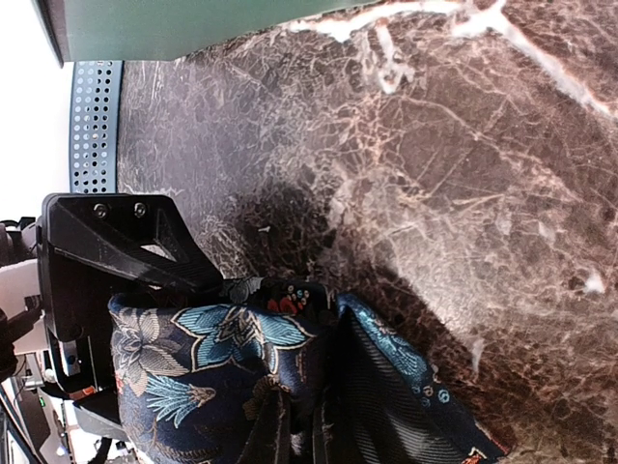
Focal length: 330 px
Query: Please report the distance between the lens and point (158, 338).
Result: Around 8.3 centimetres.
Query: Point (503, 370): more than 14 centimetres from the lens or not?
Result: No
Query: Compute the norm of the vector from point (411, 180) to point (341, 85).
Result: Roughly 3.7 centimetres in a straight line.
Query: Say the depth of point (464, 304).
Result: Around 6.7 centimetres.
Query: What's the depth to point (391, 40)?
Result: Its depth is about 7.4 centimetres.
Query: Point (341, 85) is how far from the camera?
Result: That's 9.0 centimetres.
